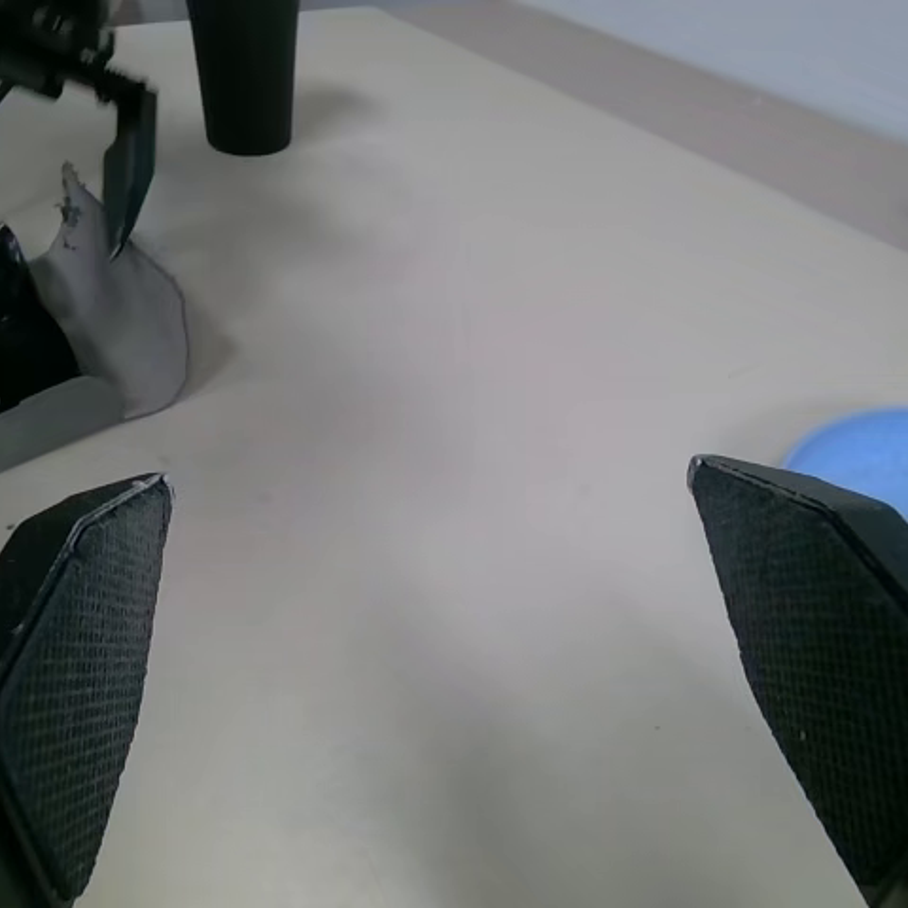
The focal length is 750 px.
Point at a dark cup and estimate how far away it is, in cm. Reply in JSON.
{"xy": [252, 74], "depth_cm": 48.1}
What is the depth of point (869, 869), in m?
0.066
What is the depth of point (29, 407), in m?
0.291
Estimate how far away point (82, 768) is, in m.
0.069
